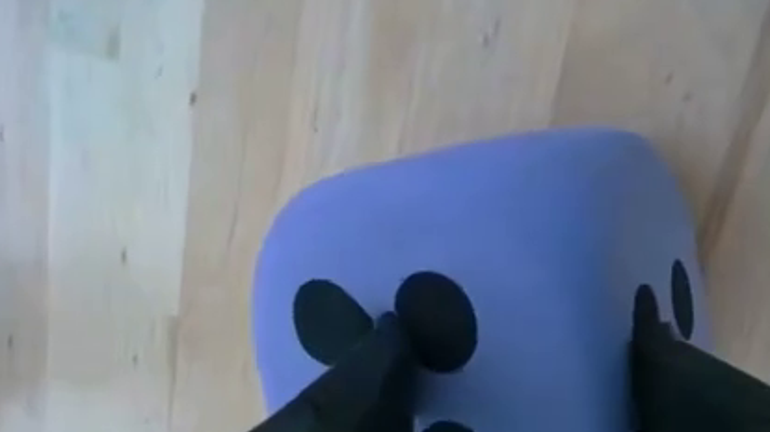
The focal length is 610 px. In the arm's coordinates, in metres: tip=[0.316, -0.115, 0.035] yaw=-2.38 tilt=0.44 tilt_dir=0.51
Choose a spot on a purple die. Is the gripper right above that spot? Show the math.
Purple die: at (482, 248)
Where the gripper would land: (523, 341)
Offset right in the image ≈ -0.001 m
Offset up in the image ≈ 0.020 m
Image right, in the arm's axes = (cos(yaw), sin(yaw)) = (cos(-2.38), sin(-2.38)) = (-0.724, -0.690)
Image up, in the arm's axes = (-sin(yaw), cos(yaw)) = (0.690, -0.724)
Move = offset right * image right + offset up * image up = -0.001 * (-0.724, -0.690) + 0.020 * (0.690, -0.724) = (0.015, -0.014) m
New position = tip + move = (0.316, -0.115) + (0.015, -0.014) = (0.331, -0.129) m
Distance to move = sqrt(0.015^2 + (-0.014)^2) = 0.021 m
Lined up (within 0.02 m)? 0.021 >= 0.02, so no
